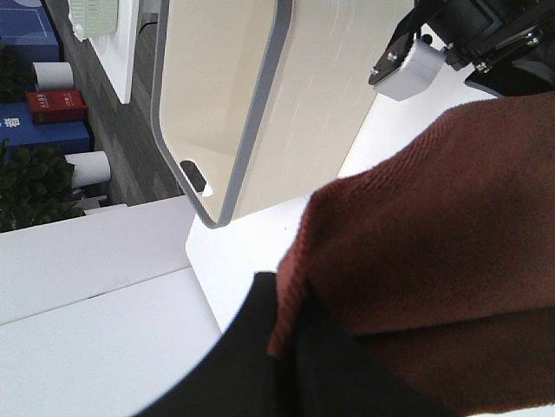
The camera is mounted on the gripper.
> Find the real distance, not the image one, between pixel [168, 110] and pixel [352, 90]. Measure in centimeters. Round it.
Approximately 33 cm.
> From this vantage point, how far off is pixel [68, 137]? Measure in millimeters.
The depth is 5289 mm.
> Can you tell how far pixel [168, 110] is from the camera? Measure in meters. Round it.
I'd say 0.73 m.
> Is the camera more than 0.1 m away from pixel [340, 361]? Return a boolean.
False
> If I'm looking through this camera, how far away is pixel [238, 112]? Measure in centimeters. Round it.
The depth is 78 cm.
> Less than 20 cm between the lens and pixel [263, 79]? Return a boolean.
False
